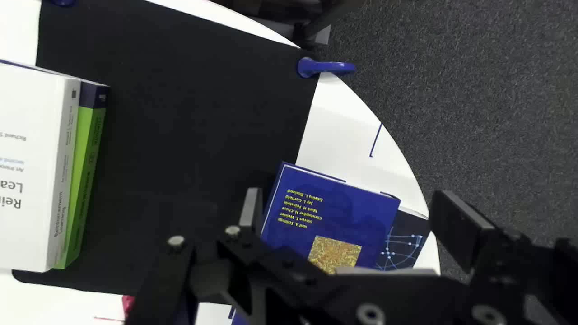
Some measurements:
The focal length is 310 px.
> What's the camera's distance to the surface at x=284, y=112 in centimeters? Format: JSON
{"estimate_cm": 46.8}
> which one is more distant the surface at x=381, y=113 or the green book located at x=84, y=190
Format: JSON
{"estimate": "surface at x=381, y=113"}
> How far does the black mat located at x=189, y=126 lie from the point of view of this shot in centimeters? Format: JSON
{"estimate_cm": 44.7}
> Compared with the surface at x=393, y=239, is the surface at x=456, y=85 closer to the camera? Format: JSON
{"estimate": false}
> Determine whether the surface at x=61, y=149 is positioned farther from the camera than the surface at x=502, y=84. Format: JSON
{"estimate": false}
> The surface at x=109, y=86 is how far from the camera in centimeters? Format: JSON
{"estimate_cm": 41.8}
